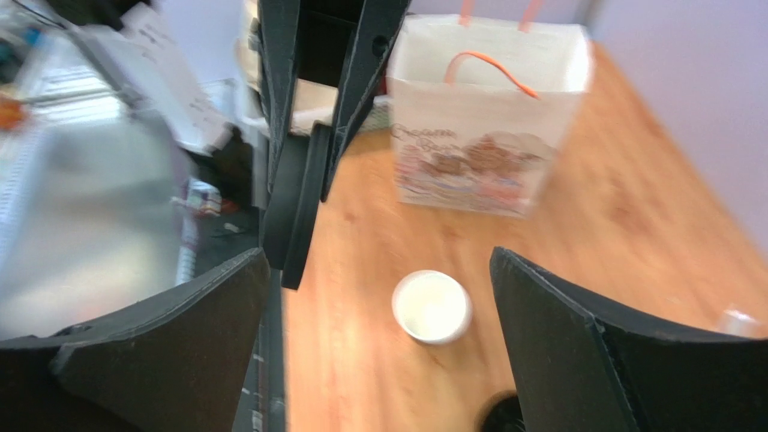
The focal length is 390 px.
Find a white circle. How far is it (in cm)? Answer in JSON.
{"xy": [430, 299], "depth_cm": 53.3}
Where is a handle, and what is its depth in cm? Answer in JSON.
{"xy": [465, 54], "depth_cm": 49.7}
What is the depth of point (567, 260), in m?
0.58
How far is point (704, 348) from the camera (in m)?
0.05
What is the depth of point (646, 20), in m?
0.69
